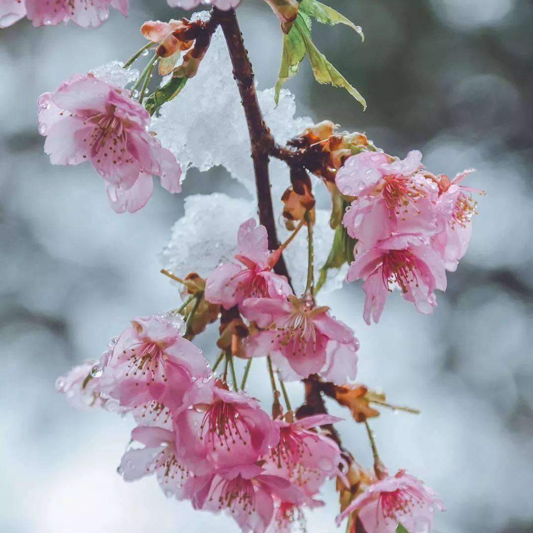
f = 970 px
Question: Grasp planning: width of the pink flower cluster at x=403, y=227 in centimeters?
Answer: Width-wise, the pink flower cluster at x=403, y=227 comes in at 3.4 cm.

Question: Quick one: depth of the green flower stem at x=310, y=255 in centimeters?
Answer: The green flower stem at x=310, y=255 is at a depth of 22.7 cm.

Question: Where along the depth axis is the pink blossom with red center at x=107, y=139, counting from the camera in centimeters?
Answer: Along the camera's viewing axis, the pink blossom with red center at x=107, y=139 is 21.1 cm out.

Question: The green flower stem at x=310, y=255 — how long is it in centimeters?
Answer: The physical length of the green flower stem at x=310, y=255 comes to roughly 2.0 cm.

